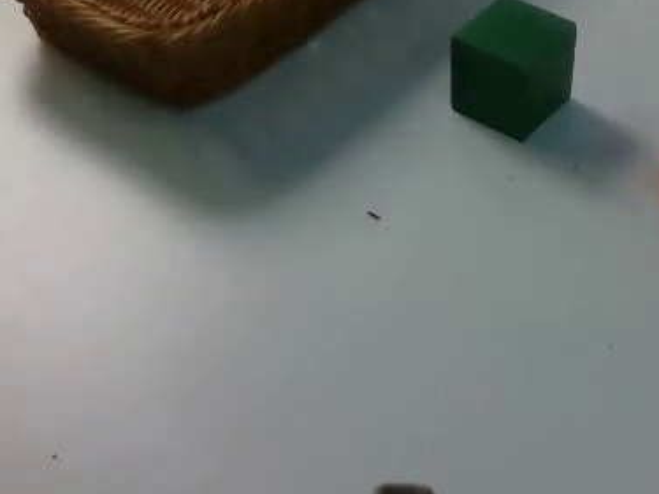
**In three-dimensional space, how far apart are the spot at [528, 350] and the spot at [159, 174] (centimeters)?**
Roughly 22.6 cm

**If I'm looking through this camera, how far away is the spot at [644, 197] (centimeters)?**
Roughly 55.0 cm

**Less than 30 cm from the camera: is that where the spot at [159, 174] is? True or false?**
False

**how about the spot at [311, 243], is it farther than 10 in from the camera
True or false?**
True

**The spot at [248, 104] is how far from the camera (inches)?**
Roughly 24.5 in

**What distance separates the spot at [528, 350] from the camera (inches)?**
Roughly 19.2 in

